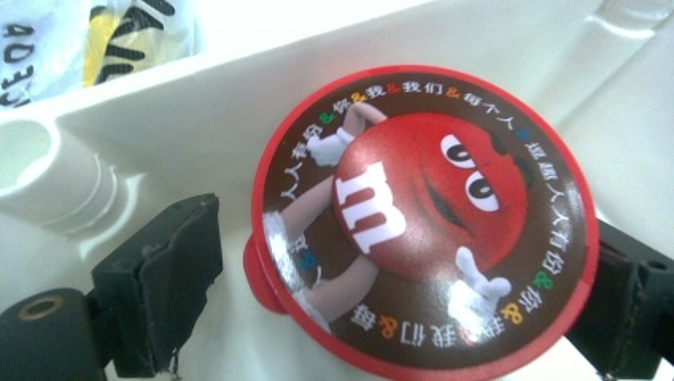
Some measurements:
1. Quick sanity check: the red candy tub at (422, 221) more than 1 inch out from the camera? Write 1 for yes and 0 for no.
1
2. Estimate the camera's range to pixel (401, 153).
2.4 inches
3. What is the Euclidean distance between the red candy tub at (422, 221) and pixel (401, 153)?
0.5 inches
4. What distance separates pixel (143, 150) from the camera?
3.2 inches
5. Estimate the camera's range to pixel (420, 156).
2.4 inches
